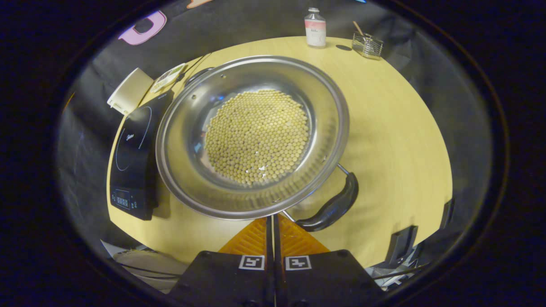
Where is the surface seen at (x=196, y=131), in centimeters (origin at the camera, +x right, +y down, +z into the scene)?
(-14.5, -4.8, 24.3)

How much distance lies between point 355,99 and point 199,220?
1.274 ft

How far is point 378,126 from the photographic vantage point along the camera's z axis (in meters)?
0.207

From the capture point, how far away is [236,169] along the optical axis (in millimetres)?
214

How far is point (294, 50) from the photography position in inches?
13.30

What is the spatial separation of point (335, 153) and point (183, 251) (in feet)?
1.093

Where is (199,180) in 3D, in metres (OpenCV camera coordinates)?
(-0.111, 0.046, 0.197)

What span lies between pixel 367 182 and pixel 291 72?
0.754ft

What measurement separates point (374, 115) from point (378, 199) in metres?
0.173

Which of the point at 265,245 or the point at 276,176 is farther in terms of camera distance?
the point at 276,176

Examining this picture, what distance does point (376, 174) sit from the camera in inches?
7.11

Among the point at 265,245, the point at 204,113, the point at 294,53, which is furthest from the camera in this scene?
the point at 294,53

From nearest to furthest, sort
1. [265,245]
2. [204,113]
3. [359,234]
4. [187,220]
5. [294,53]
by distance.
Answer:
[265,245], [359,234], [187,220], [204,113], [294,53]

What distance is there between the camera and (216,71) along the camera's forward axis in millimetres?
215

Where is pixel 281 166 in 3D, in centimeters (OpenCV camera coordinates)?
(1.2, 2.0, 20.4)

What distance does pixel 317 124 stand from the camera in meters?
0.203

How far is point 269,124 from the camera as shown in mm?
231

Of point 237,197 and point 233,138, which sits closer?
point 237,197

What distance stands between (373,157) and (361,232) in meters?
0.134

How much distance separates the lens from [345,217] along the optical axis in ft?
0.553

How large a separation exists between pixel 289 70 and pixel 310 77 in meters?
0.043

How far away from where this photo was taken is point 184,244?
0.615ft
